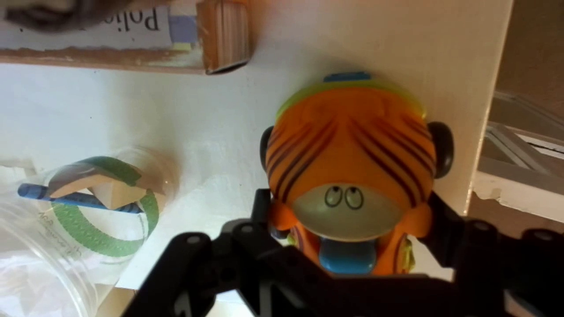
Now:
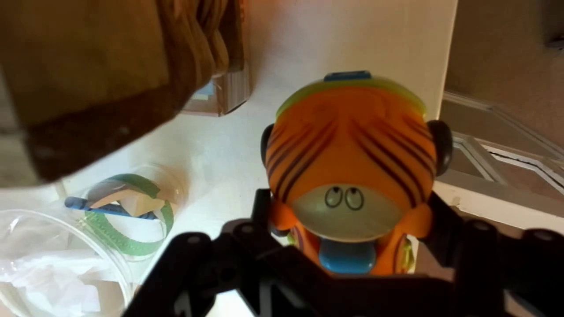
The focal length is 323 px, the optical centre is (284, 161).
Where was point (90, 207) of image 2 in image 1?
[51, 196]
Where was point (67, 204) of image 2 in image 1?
[20, 193]
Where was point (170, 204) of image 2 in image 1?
[154, 194]
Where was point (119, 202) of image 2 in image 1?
[91, 191]
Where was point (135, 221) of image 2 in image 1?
[112, 215]
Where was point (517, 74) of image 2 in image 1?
[542, 62]
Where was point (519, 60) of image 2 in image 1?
[545, 46]
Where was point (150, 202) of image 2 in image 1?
[128, 191]
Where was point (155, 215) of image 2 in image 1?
[140, 209]
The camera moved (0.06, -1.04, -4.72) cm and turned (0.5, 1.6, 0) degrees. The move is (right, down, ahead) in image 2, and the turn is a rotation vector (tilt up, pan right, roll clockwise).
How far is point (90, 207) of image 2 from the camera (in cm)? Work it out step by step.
Same point in image 1: (51, 196)
Lens distortion: small
With the camera's turn undone = (51, 196) rotated by (-0.5, -1.6, 0) degrees = (37, 200)
Parallax in x = 37 - 90 = -53 px
Pixels from centre = 37 - 284 = -247 px
Depth = (focal length * move right - pixels from centre * move ahead) / parallax = (323 * 0.06 - (-247) * (-4.72)) / (-53) = (19.38 - 1165.84) / (-53) = -1146.46 / (-53) = 21.6 cm
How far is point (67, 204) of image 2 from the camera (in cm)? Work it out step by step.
Same point in image 1: (20, 193)
Lens distortion: small
With the camera's turn undone = (20, 193) rotated by (-0.5, -1.6, 0) degrees = (4, 197)
Parallax in x = 4 - 67 = -63 px
Pixels from centre = 4 - 284 = -280 px
Depth = (focal length * move right - pixels from centre * move ahead) / parallax = (323 * 0.06 - (-280) * (-4.72)) / (-63) = (19.38 - 1321.6) / (-63) = -1302.22 / (-63) = 20.7 cm
